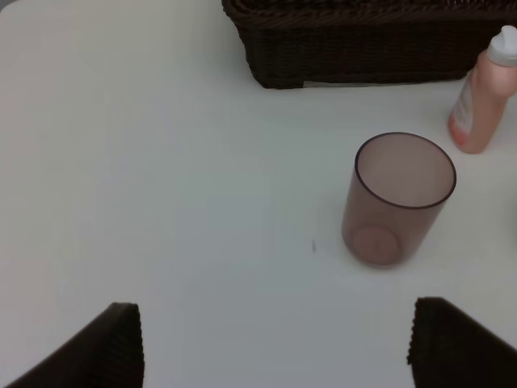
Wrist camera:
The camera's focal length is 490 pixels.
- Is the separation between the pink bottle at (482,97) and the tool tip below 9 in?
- No
